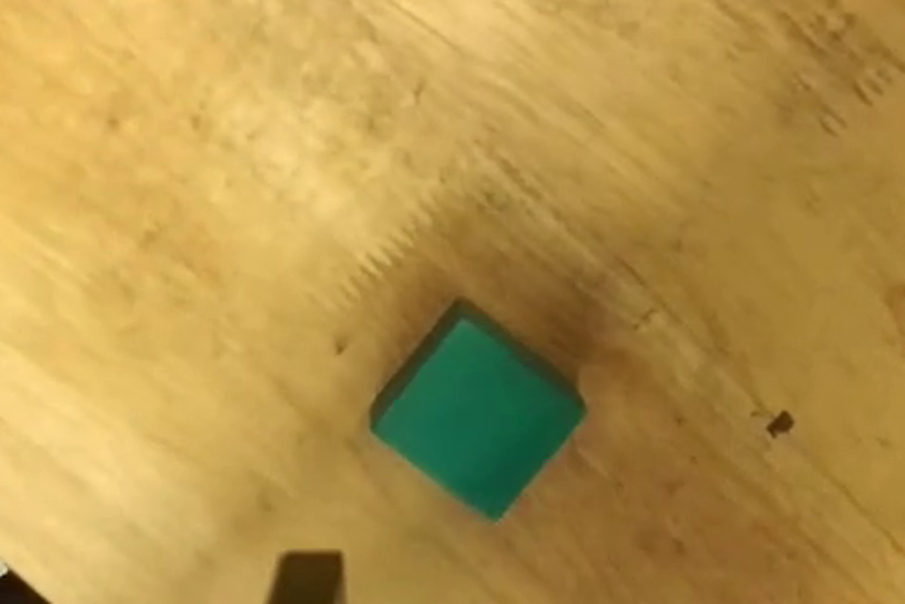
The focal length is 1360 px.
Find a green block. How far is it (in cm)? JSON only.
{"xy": [480, 417], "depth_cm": 28.3}
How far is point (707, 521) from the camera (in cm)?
31.6
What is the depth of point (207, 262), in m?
0.299
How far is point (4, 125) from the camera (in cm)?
29.1
